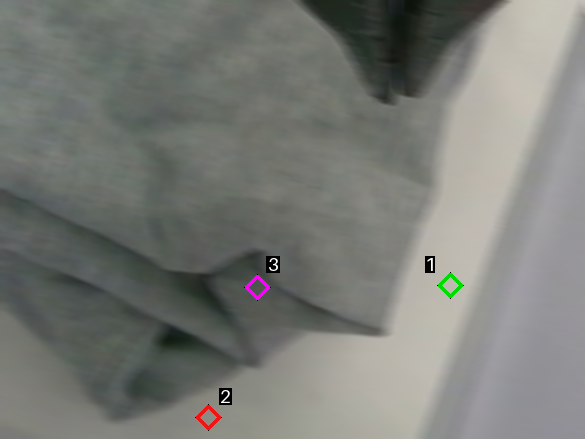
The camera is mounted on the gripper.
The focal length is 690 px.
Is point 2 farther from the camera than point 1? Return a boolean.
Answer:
False
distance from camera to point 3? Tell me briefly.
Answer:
23.2 cm or so.
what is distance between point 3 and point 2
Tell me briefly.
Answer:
Straight line: 4.4 cm.
